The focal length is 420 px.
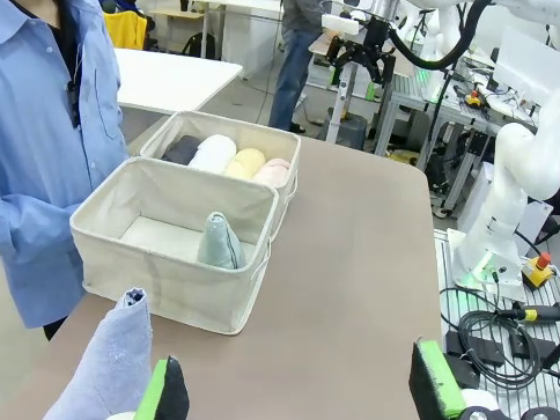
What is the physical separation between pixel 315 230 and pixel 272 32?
3.335m

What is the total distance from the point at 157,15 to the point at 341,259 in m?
3.936

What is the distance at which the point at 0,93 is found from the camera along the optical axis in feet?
1.764

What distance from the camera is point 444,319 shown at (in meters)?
0.910

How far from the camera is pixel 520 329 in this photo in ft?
2.903

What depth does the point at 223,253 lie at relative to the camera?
560mm

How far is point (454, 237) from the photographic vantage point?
1162 millimetres

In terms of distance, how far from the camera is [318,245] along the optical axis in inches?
32.35

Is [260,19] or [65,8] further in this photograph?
[260,19]

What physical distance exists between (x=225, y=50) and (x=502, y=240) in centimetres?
351.6

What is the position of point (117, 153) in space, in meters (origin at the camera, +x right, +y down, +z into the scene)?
(-0.345, -0.125, 0.844)

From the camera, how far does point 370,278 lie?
0.771 m

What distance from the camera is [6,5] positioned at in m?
0.492

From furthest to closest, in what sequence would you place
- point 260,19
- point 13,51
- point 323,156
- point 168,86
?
1. point 260,19
2. point 168,86
3. point 323,156
4. point 13,51

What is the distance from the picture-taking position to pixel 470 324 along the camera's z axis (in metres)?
0.893

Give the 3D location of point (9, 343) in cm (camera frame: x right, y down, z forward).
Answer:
(-109.2, 52.5, 138.6)

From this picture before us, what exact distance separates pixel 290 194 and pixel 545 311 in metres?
0.737

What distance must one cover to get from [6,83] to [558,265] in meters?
3.093

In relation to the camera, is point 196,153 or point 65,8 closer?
point 65,8

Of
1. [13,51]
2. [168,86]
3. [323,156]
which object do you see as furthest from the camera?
[168,86]

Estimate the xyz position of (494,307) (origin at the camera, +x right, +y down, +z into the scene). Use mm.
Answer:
(554, 238, 959)

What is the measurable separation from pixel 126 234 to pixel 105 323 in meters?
0.371
